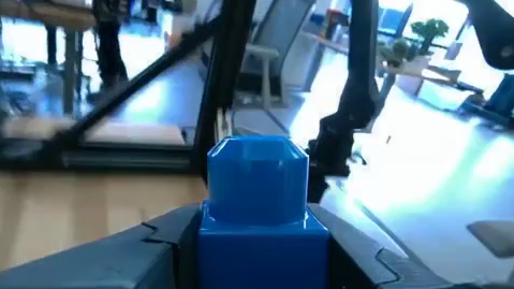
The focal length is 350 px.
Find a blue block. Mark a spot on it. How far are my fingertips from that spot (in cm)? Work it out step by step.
Where the fingertips would meet: at (251, 222), depth ≈ 11.0 cm
Blue block: at (260, 229), depth ≈ 8.3 cm
Forward = object depth - fingertip depth = 8.3 - 11.0 = -2.7 cm
Right of the fingertips ≈ 0.0 cm
Down from the fingertips ≈ -0.3 cm
Straight-line distance = sqrt(forward^2 + right^2 + down^2) = sqrt((-2.7)^2 + 0.0^2 + (-0.3)^2) = 2.7 cm
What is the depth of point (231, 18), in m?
0.440
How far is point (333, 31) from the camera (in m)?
3.802
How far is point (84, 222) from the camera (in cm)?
39.5
